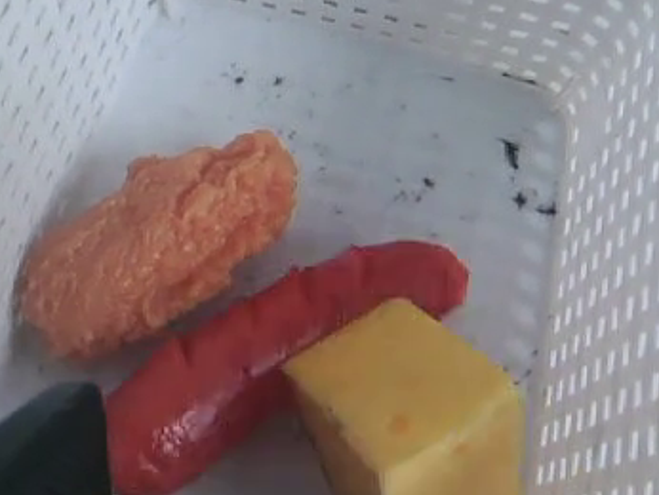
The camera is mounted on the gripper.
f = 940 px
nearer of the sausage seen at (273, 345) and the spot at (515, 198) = sausage seen at (273, 345)
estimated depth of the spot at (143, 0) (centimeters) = 25.7
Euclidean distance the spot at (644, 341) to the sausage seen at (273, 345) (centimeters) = 8.0
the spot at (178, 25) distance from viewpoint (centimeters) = 26.6
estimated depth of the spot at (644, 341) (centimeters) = 18.3
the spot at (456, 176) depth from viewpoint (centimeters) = 25.8
